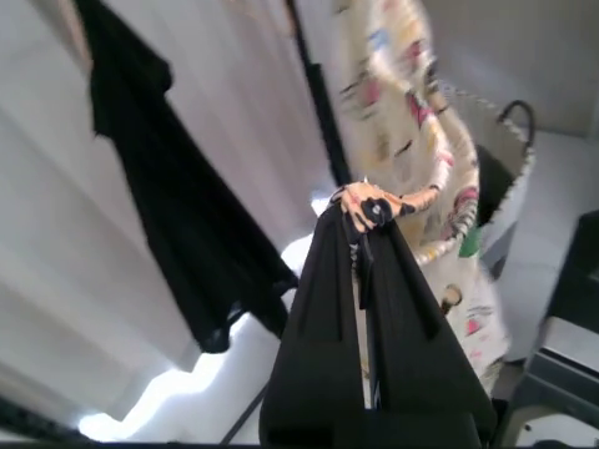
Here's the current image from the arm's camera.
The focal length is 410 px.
In this image, which is closer: pixel column 197, row 67 or pixel column 452, row 59?
Pixel column 197, row 67.

What's the z-distance of pixel column 159, row 318 from the camera?
42.6 in.

Estimate the distance that separates pixel column 199, row 232 and pixel column 452, row 59.
56.1 in.

How far does the camera sit from pixel column 199, row 232?
23.7 in.

What's the camera depth reading for pixel column 256, row 122?
44.3 in.

Need depth of pixel column 597, row 187 from the camera.
50.2 in.

How far away does pixel column 68, row 170 sit from the point where this was shot?
32.0 in.

